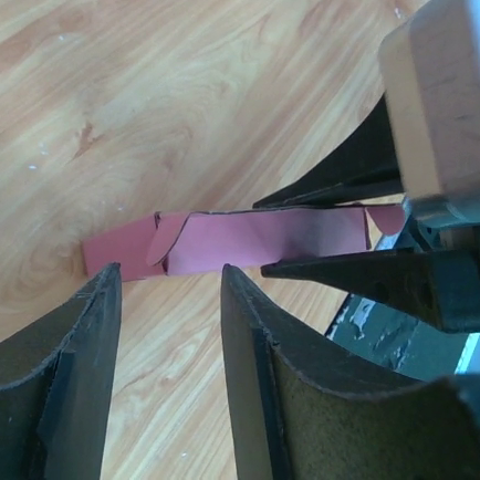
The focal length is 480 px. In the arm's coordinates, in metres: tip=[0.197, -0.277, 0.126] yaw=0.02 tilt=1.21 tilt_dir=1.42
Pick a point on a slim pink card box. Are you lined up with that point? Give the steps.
Slim pink card box: at (170, 242)
Where the gripper would land if it went straight down: (72, 307)
Error right in the picture ≈ 0.015 m
Error up in the picture ≈ 0.019 m
Picture right, in the arm's axes = (cos(yaw), sin(yaw)) = (cos(0.02), sin(0.02)) = (1.000, 0.020)
Picture up, in the arm's axes = (-sin(yaw), cos(yaw)) = (-0.020, 1.000)
Move = error right × picture right + error up × picture up = 0.015 × (1.000, 0.020) + 0.019 × (-0.020, 1.000) = (0.015, 0.019) m
Goal = tip + move = (0.197, -0.277) + (0.015, 0.019) = (0.212, -0.258) m
Distance to move = √(0.015² + 0.019²) = 0.024 m
Lined up (within 0.02 m)? 0.024 ≥ 0.02, so no
